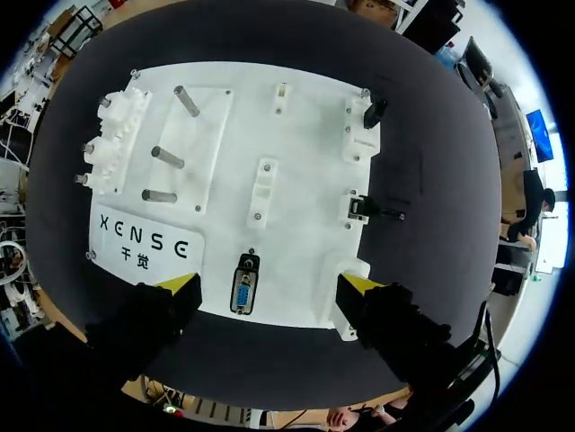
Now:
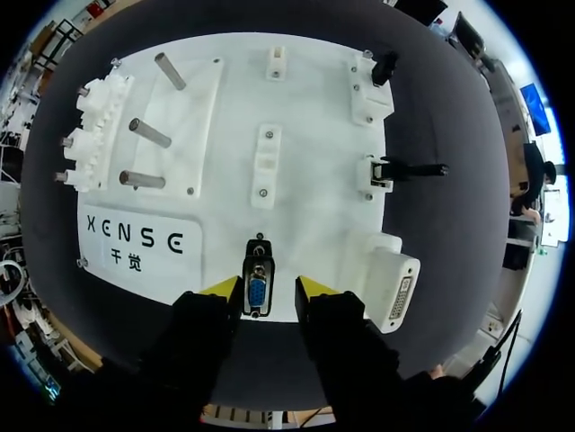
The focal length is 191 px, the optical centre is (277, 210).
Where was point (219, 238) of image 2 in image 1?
[218, 249]
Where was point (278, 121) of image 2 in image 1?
[275, 156]
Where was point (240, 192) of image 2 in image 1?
[239, 213]
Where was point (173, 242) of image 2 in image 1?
[179, 248]
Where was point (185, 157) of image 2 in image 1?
[195, 179]
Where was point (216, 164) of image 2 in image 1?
[220, 187]
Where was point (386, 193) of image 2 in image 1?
[364, 225]
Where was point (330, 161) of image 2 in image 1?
[316, 194]
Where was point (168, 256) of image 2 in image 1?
[173, 259]
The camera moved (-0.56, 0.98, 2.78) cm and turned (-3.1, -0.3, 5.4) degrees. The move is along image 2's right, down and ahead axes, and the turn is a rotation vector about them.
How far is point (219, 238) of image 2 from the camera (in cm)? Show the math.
Match in image 1: (218, 249)
Lens distortion: small
With the camera's turn undone = (218, 249) rotated by (3.1, 0.3, -5.4) degrees = (223, 244)
Parallax in y = 244 - 238 = 6 px, too small to triangulate
Depth ≈ 13.0 cm
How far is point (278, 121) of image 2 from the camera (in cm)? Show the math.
Match in image 1: (275, 156)
Lens distortion: too large to triangulate
Depth ≈ 12.9 cm
